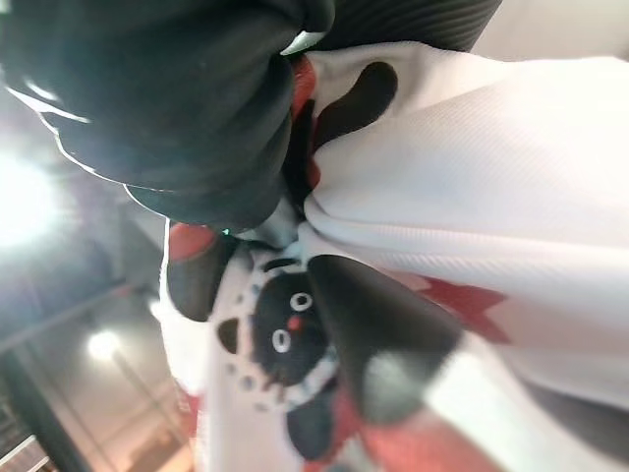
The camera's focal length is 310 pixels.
How far does the point at (497, 180) lie from the point of view of this shot?
Answer:
0.070 m
Give me the range from the camera to the point at (600, 264).
Answer:
0.062 m
Give the depth of the point at (146, 30) relative to the camera.
Answer:
0.037 m
what is distance of the point at (366, 64) to the camera
Answer:
0.077 m
how far is it the point at (366, 64) to the point at (497, 180)
Answer:
0.042 m
Estimate how far from the lens the point at (326, 62) is.
Answer:
0.076 m
So how far away from us is the point at (454, 16) in this picture?
Answer:
0.076 m
Determine the distance from the point at (600, 264) to the point at (146, 30).
Answer:
0.087 m
